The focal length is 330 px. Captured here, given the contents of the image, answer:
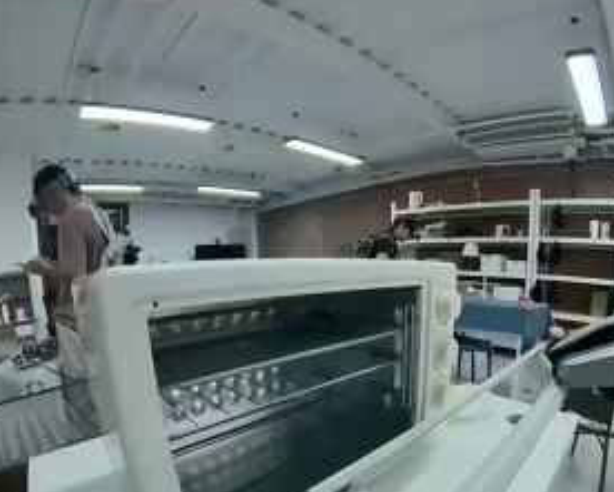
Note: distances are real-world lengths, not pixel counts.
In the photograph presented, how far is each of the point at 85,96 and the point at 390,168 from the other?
395.2cm

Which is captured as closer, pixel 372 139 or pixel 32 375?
pixel 32 375

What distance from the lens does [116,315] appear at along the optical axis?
7.27 inches

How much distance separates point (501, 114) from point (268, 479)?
14.486ft

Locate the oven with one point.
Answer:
(276, 379)

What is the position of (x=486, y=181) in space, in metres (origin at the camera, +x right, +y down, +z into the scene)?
(2.240, -0.935, 4.139)

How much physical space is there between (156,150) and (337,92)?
9.088 feet

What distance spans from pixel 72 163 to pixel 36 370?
14.641 feet

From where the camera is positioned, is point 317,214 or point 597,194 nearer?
point 597,194

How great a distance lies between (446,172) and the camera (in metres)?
4.587

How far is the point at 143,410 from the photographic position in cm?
18.7

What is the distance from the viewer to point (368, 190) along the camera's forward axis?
17.687ft

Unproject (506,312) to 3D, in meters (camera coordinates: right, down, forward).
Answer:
(1.440, 0.410, 2.175)

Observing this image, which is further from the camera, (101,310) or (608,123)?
(608,123)

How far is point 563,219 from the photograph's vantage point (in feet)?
10.725

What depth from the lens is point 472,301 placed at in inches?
94.58

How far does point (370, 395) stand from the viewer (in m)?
0.449

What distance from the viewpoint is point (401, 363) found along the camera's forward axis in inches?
16.27
